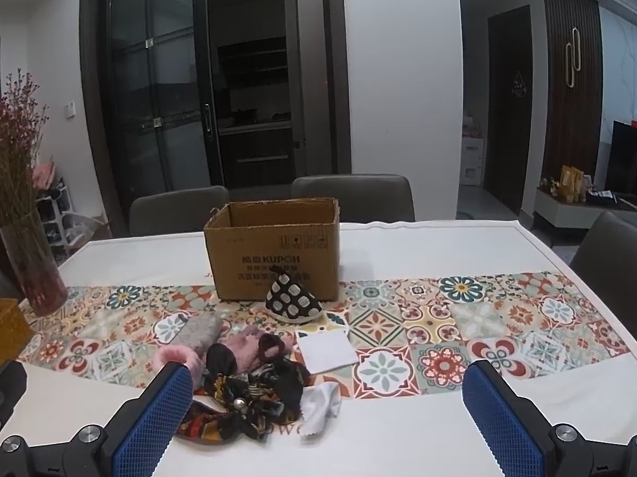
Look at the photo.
1. I'm curious how wide the white square card is. Use m. Return JSON.
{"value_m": 0.076}
2. please estimate depth for the patterned runner
Use m. Return JSON.
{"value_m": 0.506}
3. please estimate depth for the white square card
Use m. Return JSON.
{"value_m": 0.481}
4. Estimate how far from the lens the small white cloth is. Use m. Return JSON.
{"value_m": 0.374}
